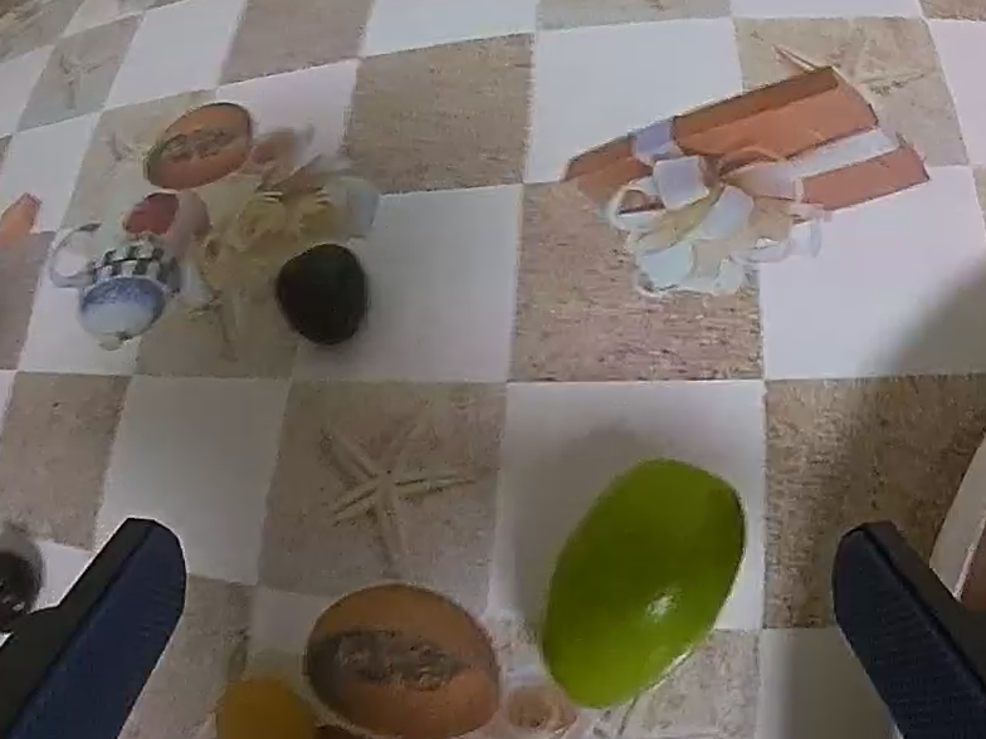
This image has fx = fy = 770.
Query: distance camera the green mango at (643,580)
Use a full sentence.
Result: Along the camera's viewing axis, the green mango at (643,580) is 14 cm out.
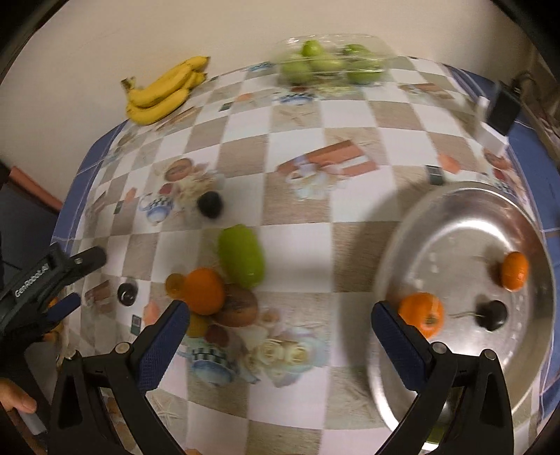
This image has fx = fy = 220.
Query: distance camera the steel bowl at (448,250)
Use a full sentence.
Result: Along the camera's viewing axis, the steel bowl at (448,250) is 15 cm out.
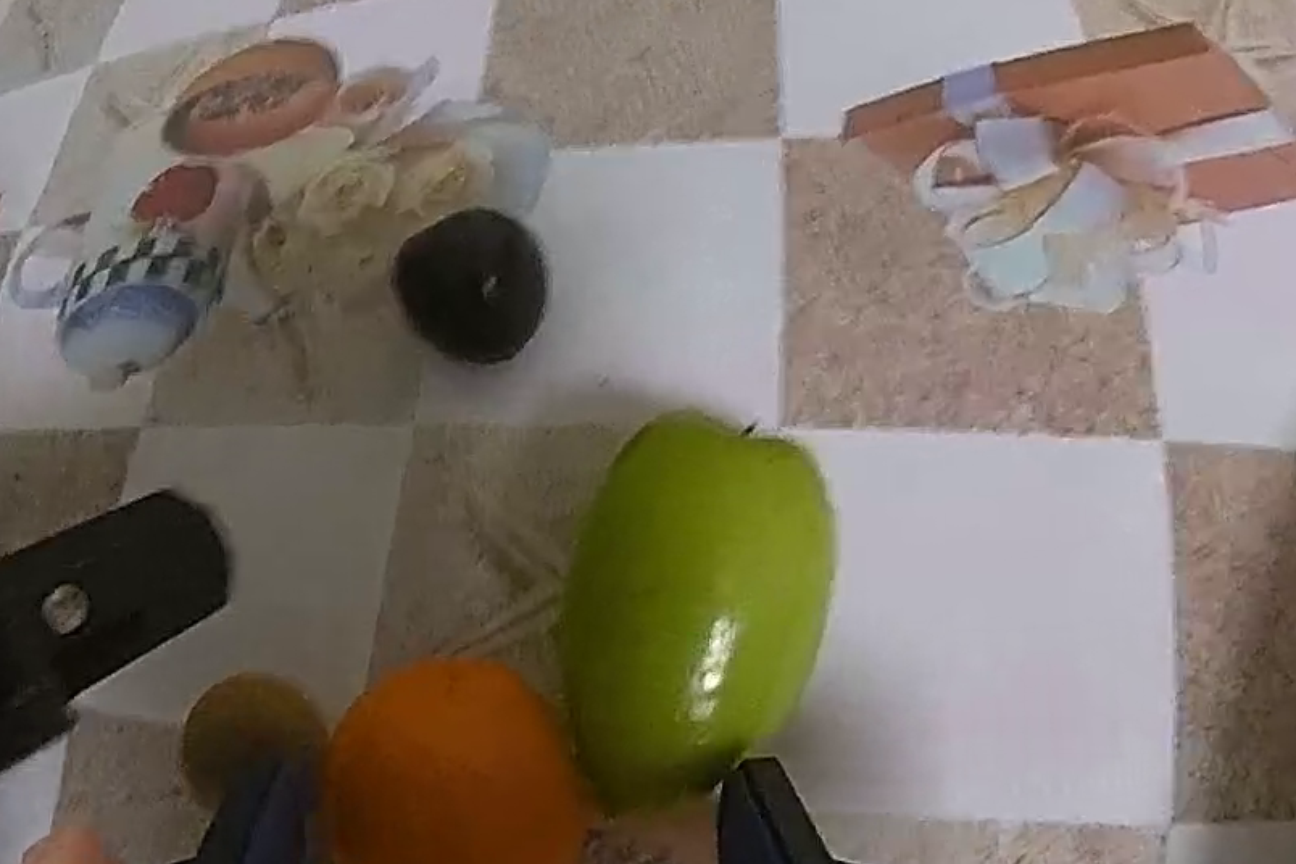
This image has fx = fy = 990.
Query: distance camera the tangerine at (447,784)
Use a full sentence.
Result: Along the camera's viewing axis, the tangerine at (447,784) is 12 cm out.
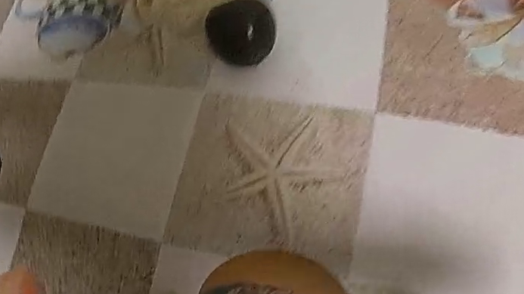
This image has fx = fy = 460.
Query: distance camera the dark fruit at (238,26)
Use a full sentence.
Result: Along the camera's viewing axis, the dark fruit at (238,26) is 16 cm out.
